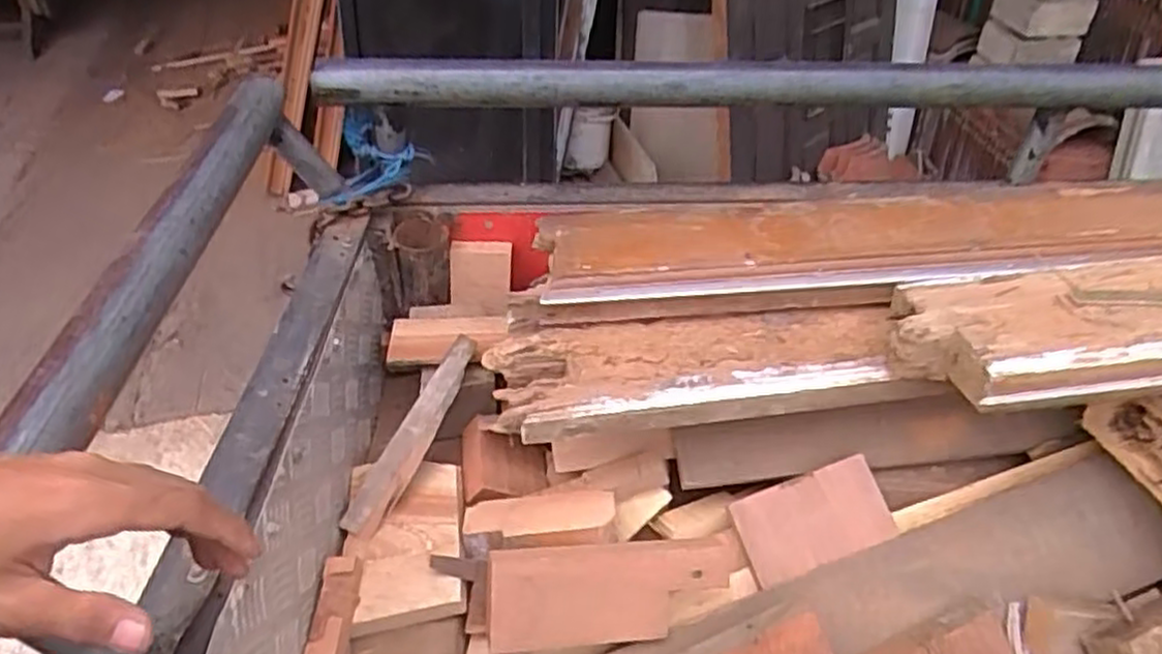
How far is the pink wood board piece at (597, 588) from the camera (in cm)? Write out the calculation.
Endpoints: (486, 603), (725, 586)
Real size ≈ 19.2 cm
Apparent size = √((725 − 486)² + (603 − 586)²) = 240 px
Focal length ≈ 770 px
Depth = focal length × real size ÷ apparent size = 770 × 19.2 ÷ 240 = 61.6 cm
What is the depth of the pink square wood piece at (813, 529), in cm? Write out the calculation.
Endpoints: (742, 548), (881, 492)
Real size ≈ 12.9 cm
Apparent size = √((881 − 742)² + (548 − 492)²) = 150 px
Depth = focal length × real size ÷ apparent size = 770 × 12.9 ÷ 150 = 66.2 cm
